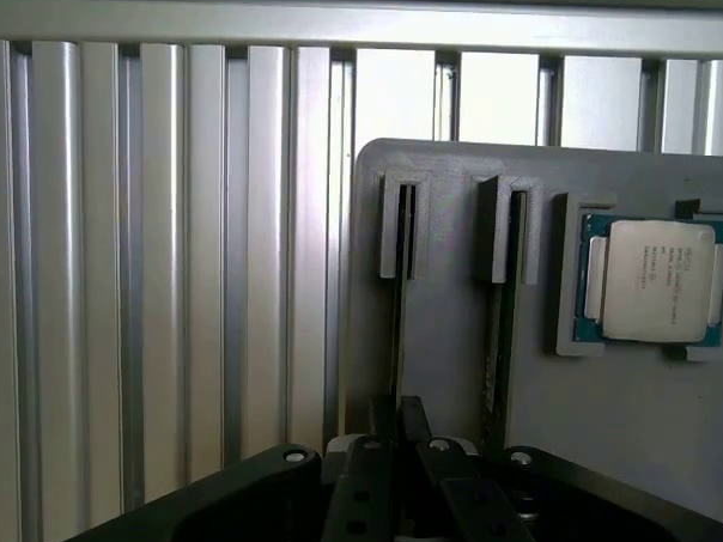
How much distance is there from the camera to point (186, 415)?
183mm

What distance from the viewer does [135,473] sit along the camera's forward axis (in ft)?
0.604

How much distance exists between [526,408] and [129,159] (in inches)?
7.04

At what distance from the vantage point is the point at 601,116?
0.593 feet

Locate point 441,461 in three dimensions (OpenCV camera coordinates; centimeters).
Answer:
(1.7, 4.1, 10.2)

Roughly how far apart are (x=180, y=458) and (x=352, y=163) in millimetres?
133

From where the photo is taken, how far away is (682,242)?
0.532ft

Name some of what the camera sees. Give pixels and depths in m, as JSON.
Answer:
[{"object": "holder", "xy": [454, 342], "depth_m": 0.176}, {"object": "processor chip", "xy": [651, 278], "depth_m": 0.163}, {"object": "ram", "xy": [400, 306], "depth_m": 0.168}]

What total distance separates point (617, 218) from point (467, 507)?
0.406ft

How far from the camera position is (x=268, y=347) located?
0.182 meters

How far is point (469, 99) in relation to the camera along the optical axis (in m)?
0.180

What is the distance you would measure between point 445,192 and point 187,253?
0.101 meters

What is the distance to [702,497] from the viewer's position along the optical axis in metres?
0.182

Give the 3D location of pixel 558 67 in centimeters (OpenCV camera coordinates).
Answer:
(7.6, -7.9, 18.3)

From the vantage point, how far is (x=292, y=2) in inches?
7.07
